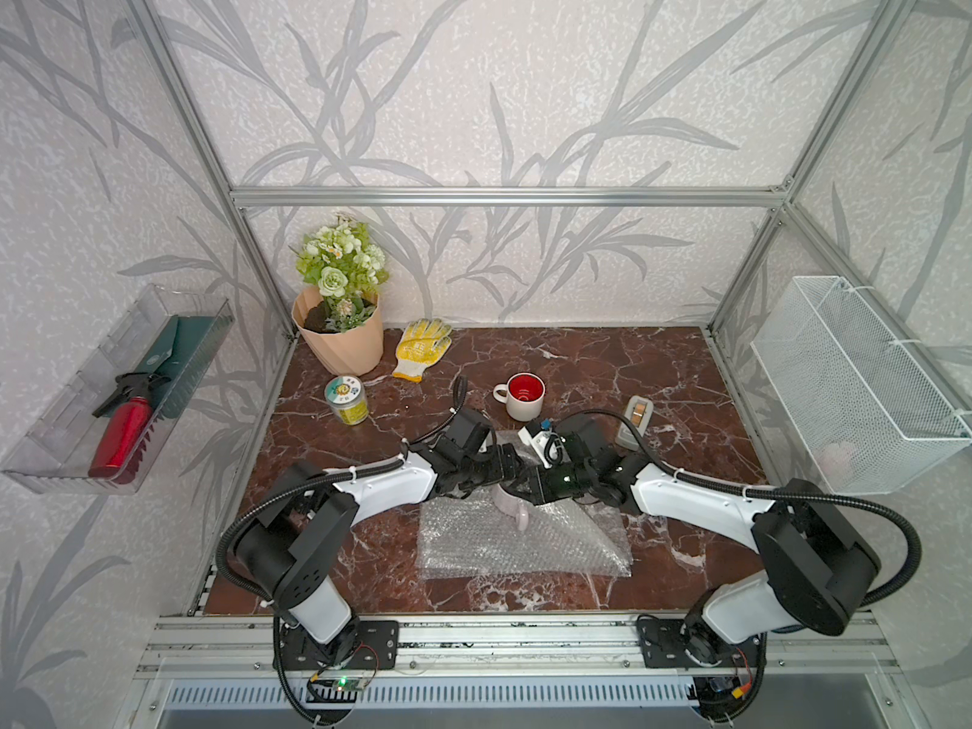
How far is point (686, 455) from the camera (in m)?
0.98
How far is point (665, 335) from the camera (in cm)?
121.3
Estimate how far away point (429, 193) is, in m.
0.97
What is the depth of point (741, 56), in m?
0.79
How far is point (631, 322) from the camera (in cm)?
126.3
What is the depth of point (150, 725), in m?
0.69
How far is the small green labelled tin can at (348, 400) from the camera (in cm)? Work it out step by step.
Actual span ≈ 12.1 cm
Endpoints: (336, 376), (360, 424)
Apparent span = √((360 - 336)² + (424 - 376)²) = 54 px
Focal length ≈ 450 px
Depth = focal length × actual span / apparent span = 450 × 12.1 / 54 = 100.8 cm
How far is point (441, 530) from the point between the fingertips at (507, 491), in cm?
15.2
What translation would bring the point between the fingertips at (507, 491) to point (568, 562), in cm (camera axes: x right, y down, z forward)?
11.3, 12.8, -0.8
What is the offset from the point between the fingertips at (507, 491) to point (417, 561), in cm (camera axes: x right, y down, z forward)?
-16.8, 12.9, -0.1
